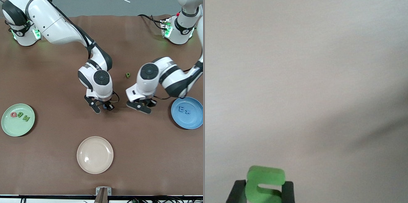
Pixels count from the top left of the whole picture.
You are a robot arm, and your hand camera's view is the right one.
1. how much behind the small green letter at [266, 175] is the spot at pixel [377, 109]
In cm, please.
8.5 cm
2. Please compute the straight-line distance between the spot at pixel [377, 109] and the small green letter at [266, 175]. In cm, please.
12.9 cm
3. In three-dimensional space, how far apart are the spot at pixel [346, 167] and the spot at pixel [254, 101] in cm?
11.0 cm
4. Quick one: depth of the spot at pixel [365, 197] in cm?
24.1 cm
